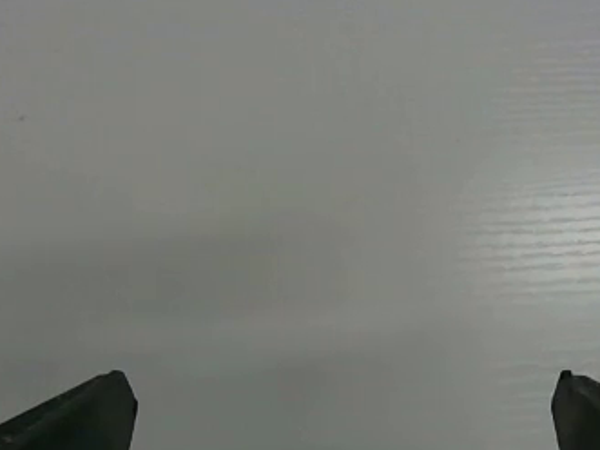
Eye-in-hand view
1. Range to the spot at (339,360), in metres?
0.253
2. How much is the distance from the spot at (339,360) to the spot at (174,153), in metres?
0.095
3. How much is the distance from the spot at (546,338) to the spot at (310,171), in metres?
0.103
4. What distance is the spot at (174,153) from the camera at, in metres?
0.266
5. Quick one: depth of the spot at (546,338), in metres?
0.242
